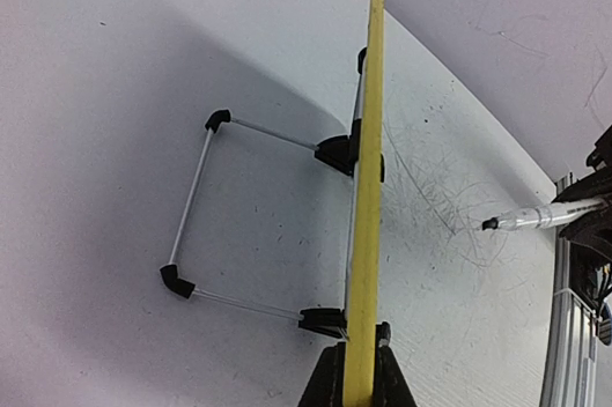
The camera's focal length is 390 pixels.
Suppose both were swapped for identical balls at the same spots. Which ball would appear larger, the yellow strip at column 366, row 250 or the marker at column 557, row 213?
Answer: The yellow strip
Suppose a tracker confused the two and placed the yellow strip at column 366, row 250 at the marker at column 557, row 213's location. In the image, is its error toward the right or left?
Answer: Right
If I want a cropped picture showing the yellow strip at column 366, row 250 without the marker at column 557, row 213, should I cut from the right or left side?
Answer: Right
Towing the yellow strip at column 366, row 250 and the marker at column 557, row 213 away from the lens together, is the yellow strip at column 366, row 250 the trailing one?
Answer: Yes
